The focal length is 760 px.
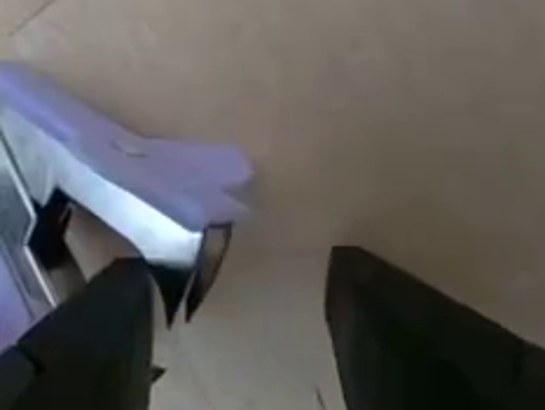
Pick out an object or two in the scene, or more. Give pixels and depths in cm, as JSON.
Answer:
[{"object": "lilac stapler remover", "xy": [83, 190], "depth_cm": 11.0}]

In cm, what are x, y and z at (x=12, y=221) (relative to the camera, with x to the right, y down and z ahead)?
(-4.3, 0.3, 12.0)

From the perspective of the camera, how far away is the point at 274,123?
0.11 meters

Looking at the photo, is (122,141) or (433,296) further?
(122,141)

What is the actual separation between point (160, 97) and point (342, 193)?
3.3cm

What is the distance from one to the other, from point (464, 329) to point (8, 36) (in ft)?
0.30

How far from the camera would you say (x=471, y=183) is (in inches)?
4.22

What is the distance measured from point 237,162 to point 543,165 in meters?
0.04

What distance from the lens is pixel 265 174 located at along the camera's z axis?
0.385 feet

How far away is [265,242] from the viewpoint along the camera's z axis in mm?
121

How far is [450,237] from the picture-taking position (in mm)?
111

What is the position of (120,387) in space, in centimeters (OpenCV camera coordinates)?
(-1.5, 1.8, 7.3)

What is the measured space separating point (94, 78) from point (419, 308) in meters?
0.07

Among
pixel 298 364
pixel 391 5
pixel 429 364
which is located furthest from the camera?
pixel 298 364

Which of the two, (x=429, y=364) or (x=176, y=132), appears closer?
(x=429, y=364)

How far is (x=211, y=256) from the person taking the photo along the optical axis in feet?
0.35

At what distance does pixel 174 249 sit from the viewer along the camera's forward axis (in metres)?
0.10

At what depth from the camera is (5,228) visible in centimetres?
12.1
